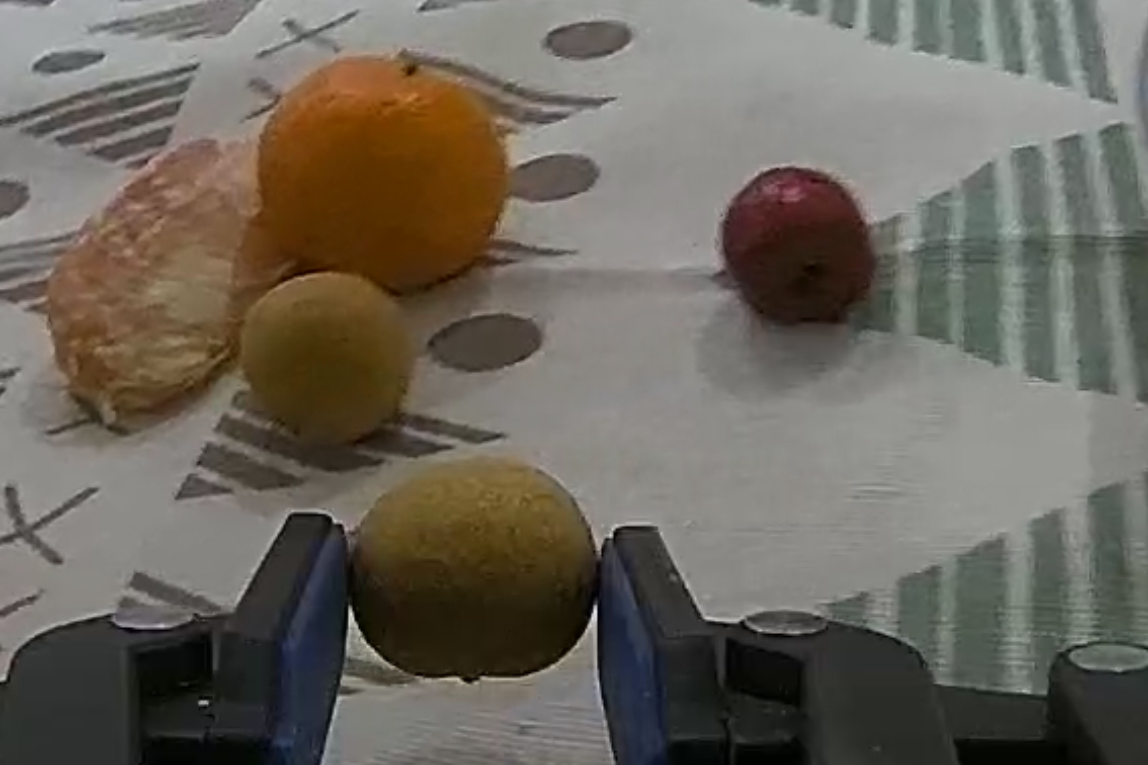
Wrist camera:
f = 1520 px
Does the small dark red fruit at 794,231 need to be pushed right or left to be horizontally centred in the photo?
Left.

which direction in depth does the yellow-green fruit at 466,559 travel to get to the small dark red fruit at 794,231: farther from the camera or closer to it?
Farther.

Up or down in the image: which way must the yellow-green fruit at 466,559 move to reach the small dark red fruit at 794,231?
Up.

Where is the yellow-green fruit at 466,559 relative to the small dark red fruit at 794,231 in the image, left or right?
Left.

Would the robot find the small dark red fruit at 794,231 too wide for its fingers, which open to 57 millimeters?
No.

